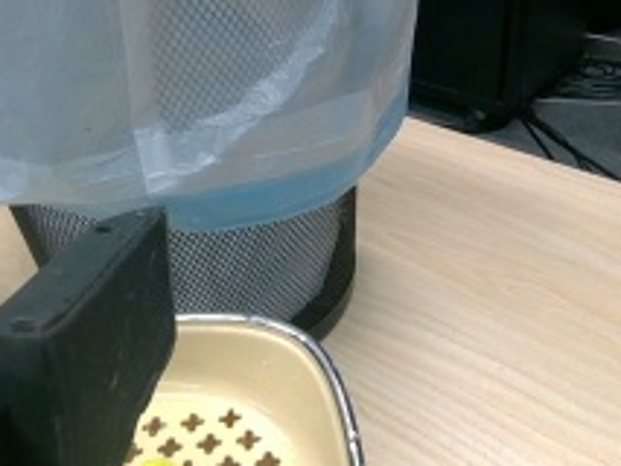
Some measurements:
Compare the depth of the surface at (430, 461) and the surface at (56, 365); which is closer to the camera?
surface at (56, 365)

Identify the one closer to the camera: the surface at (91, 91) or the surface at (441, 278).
surface at (91, 91)

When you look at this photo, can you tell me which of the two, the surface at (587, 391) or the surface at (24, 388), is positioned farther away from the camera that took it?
surface at (587, 391)

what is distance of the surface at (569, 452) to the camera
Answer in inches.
12.1

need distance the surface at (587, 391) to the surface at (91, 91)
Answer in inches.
11.3

